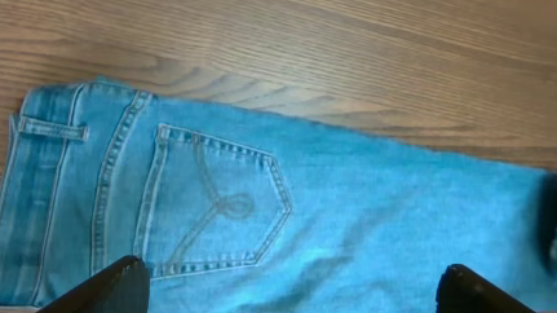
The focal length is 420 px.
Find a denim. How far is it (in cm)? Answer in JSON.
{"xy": [299, 221], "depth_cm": 44.5}
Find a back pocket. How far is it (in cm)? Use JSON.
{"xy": [215, 201], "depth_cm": 42.0}
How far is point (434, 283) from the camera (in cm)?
48.9
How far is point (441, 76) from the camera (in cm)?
50.2
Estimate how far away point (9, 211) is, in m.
0.364
